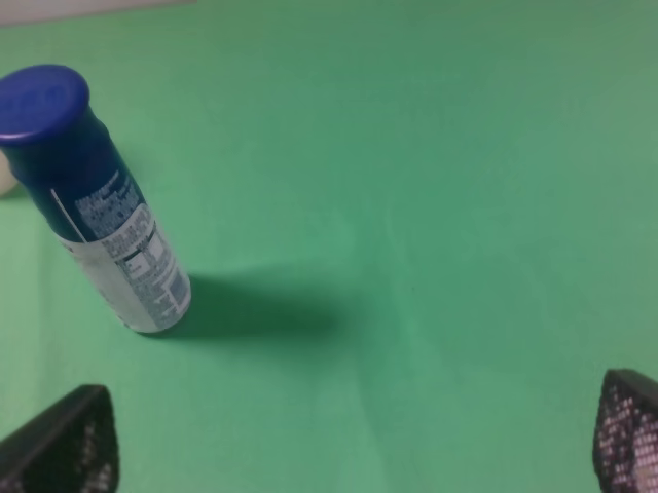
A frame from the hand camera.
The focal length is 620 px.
The camera is separated from point x=243, y=446 by 35 centimetres.
The estimated depth of point x=431, y=216 from the camera is 44 centimetres.
Relative to the camera, point x=391, y=476 sits at a depth of 33 centimetres.
The estimated distance from point x=391, y=476 to point x=431, y=216 is 18 centimetres.
Point x=110, y=195 has a depth from the camera of 30 centimetres.
Looking at point x=51, y=74 and point x=243, y=276, the camera sits closer to point x=51, y=74.
Going straight from point x=243, y=276 to point x=110, y=195 covers 14 centimetres.
